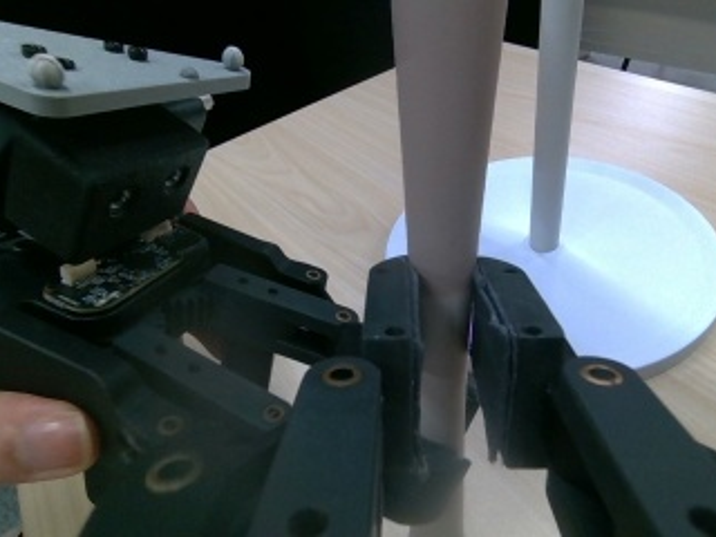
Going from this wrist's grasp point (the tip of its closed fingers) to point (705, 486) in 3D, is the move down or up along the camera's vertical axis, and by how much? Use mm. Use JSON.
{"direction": "down", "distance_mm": 16}

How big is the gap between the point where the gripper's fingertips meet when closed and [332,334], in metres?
0.055

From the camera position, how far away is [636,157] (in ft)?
1.224

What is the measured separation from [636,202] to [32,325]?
33.7cm

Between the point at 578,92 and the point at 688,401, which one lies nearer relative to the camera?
the point at 688,401

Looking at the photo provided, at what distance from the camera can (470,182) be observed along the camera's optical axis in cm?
8.2

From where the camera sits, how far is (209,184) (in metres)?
0.471

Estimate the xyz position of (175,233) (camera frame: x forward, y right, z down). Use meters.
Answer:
(0.166, -0.060, -0.012)

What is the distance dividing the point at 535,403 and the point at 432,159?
0.043 metres

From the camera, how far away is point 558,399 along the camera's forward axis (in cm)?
6.9

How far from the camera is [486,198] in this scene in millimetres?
352

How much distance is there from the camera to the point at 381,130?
48.7 centimetres

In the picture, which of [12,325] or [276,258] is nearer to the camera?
[12,325]

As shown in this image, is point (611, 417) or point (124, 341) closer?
point (611, 417)

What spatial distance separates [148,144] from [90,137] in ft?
0.050

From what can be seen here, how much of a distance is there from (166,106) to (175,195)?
28 mm

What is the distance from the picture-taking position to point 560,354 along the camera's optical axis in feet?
0.237

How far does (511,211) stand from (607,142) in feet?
0.454

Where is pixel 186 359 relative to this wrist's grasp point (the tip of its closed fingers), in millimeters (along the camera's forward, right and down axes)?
(17, -62, 17)

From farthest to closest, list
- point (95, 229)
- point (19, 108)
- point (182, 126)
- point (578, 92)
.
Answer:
point (578, 92) > point (182, 126) > point (95, 229) > point (19, 108)

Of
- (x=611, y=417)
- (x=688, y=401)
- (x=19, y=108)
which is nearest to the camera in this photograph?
(x=611, y=417)

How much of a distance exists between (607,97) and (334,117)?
10.96 inches

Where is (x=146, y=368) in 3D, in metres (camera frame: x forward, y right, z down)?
(0.125, -0.052, 0.025)

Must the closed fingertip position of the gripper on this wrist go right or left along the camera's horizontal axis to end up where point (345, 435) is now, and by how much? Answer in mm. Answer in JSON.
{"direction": "left", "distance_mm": 20}

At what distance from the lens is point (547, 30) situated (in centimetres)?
21.6

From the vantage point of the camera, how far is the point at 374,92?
55.6 centimetres

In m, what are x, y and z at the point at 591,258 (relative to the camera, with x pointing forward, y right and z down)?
(0.289, 0.145, -0.006)
